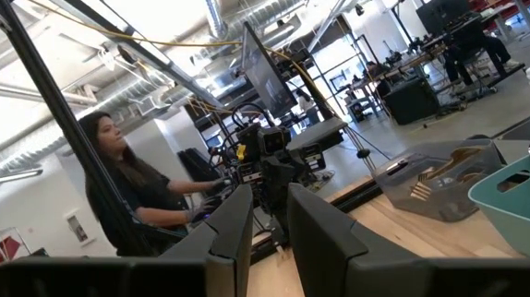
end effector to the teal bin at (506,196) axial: 23.7 cm.
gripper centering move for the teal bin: Right by 32.5 cm, down by 14.1 cm.
